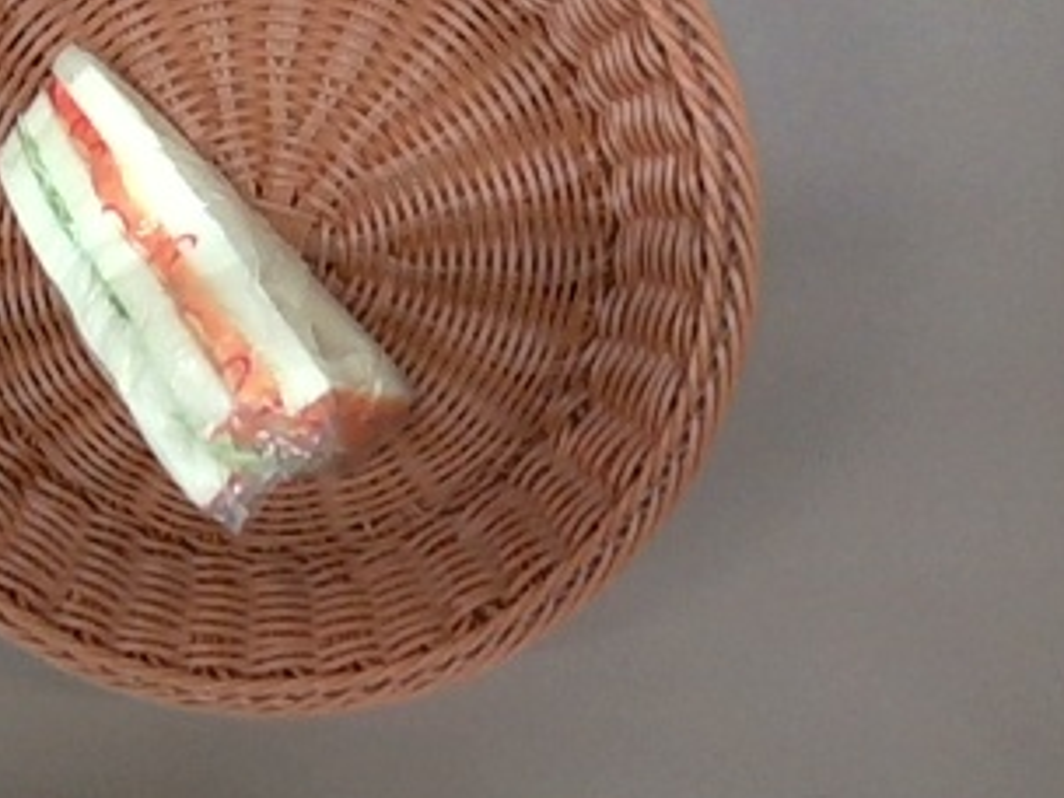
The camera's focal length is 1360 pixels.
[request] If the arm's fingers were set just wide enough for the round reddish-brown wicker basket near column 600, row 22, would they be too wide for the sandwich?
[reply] yes
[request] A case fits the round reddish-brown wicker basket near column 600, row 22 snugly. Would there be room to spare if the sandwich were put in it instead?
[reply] yes
